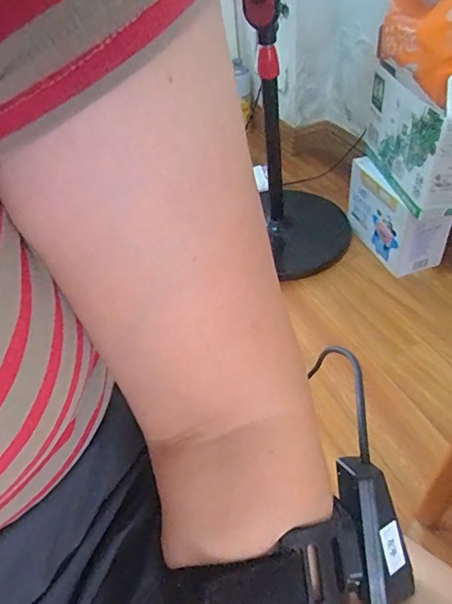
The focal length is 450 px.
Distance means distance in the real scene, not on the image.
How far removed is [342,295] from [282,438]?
0.950 meters

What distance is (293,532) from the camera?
0.189 meters

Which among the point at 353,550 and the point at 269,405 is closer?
the point at 269,405

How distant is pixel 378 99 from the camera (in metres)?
1.022

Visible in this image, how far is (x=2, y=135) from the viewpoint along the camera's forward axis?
0.407 feet

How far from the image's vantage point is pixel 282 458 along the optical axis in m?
0.190

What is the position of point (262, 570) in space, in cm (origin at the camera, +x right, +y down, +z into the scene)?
(1.5, 11.3, 18.5)

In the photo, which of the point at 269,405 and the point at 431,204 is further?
the point at 431,204

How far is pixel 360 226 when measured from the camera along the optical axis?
1192 mm

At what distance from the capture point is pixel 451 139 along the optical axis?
2.601 feet

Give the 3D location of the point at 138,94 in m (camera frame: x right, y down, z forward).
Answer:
(-0.024, -0.057, 0.125)

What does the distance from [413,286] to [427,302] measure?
0.058 metres

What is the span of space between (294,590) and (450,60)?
0.883m

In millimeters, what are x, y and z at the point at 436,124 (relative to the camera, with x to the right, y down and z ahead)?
(380, -321, 799)

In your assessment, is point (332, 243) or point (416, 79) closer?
point (416, 79)

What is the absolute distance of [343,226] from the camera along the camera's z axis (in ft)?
4.247

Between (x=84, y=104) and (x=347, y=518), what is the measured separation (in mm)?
210

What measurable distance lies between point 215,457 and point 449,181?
2.801 ft

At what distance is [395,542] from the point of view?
22.0 cm

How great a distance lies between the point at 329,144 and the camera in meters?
1.633

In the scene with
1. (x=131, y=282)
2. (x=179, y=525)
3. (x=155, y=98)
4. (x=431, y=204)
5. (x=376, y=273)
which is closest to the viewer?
(x=155, y=98)

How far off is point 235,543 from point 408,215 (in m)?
0.941

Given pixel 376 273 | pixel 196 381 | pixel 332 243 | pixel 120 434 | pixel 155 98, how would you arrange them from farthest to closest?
1. pixel 332 243
2. pixel 376 273
3. pixel 120 434
4. pixel 196 381
5. pixel 155 98
